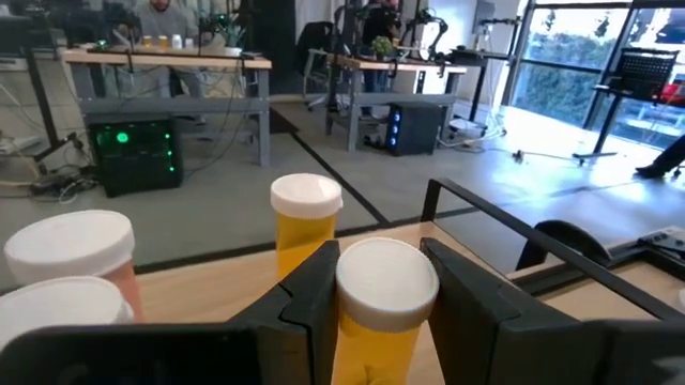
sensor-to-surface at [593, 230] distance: 2.36 m
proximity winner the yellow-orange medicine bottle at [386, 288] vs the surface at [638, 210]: the yellow-orange medicine bottle at [386, 288]
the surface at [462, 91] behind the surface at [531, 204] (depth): 1.95 m
